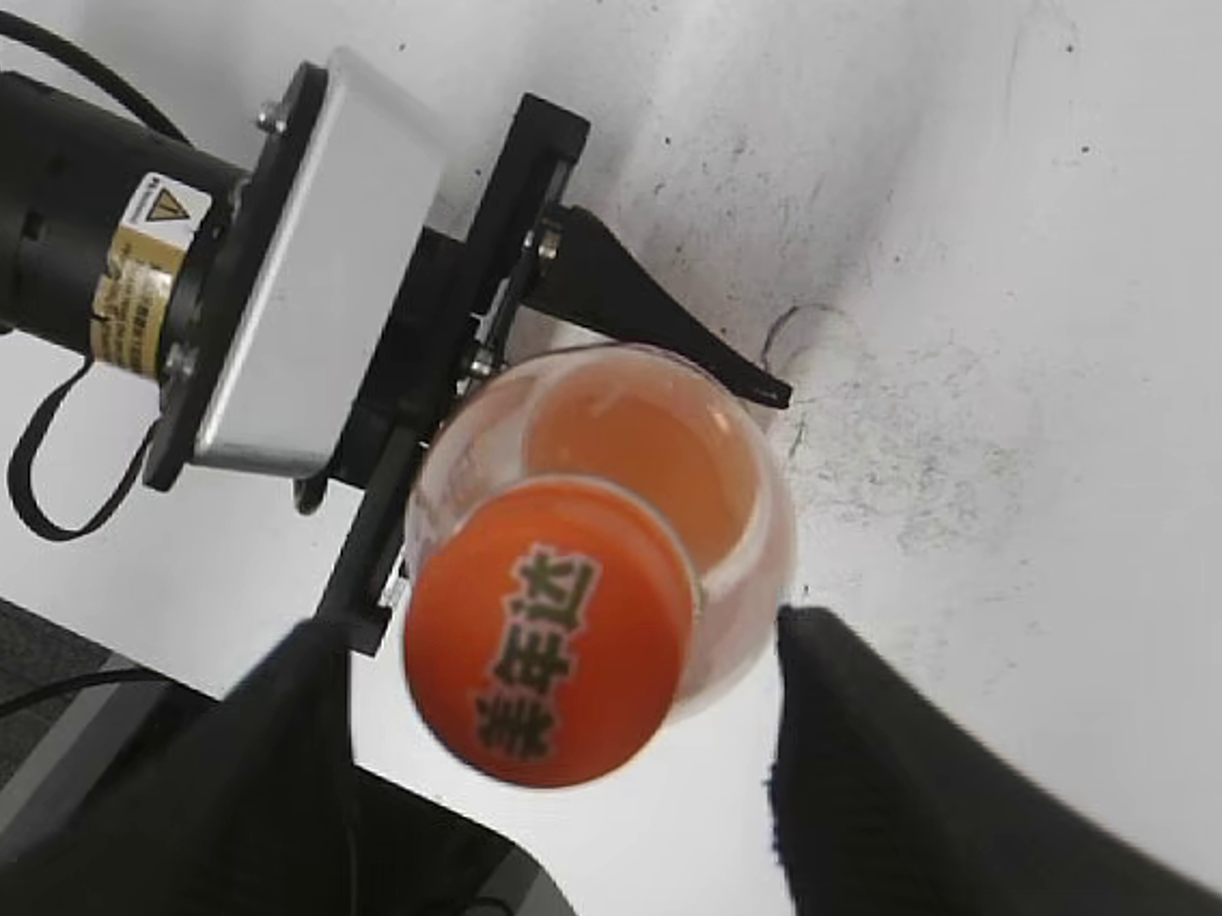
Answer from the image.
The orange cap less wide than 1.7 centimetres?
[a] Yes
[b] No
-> b
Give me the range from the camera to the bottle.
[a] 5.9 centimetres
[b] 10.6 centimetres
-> b
